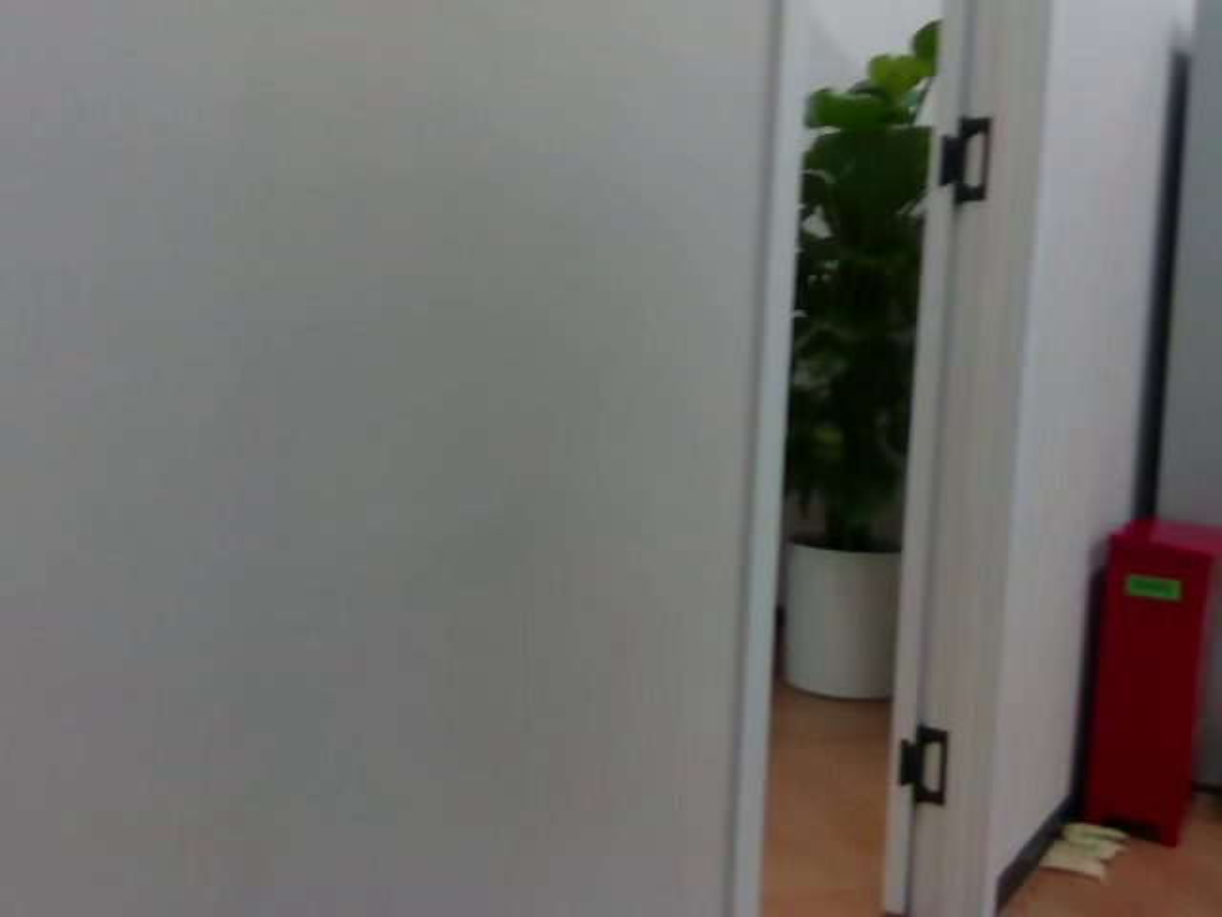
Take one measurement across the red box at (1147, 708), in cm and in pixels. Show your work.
True size: about 58.9 cm
Opposite edges: (1134, 827), (1169, 522)
Apparent size = sqrt((1169 - 1134)^2 + (827 - 522)^2) = 307 px
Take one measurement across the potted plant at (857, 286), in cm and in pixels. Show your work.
True size: about 143.0 cm
Opposite edges: (829, 693), (873, 59)
Apparent size = sqrt((873 - 829)^2 + (693 - 59)^2) = 636 px
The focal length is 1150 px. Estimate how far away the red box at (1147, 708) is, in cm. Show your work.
Depth = focal length * true size / apparent size = 1150 * 58.9 / 307 = 220.6 cm
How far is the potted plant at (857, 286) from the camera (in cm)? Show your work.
Depth = focal length * true size / apparent size = 1150 * 143.0 / 636 = 258.6 cm
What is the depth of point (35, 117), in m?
0.482
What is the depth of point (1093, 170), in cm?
182.1
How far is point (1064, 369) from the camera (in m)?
1.821
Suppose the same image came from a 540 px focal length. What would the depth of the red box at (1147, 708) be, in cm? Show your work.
Depth = focal length * true size / apparent size = 540 * 58.9 / 307 = 103.6 cm
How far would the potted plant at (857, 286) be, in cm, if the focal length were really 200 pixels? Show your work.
Depth = focal length * true size / apparent size = 200 * 143.0 / 636 = 45.0 cm
